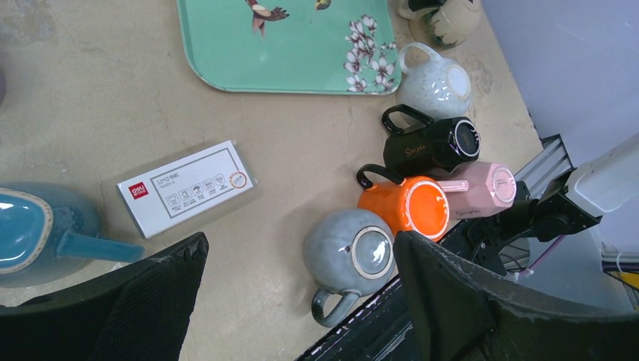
### Farther from the gripper's fingertips: the pink mug at pixel (487,198) or the grey-blue mug at pixel (349,261)?
The pink mug.

### Is it the white box at pixel (184,187) or the orange mug at pixel (407,201) that is closer to the gripper's fingertips?
The white box.

### In this view, are the fingertips located to the left of the black mug at pixel (431,147)? True or false?
True.

### Moving the black mug at pixel (431,147) toward the grey-blue mug at pixel (349,261): up or down, as seen in the picture?
Down.

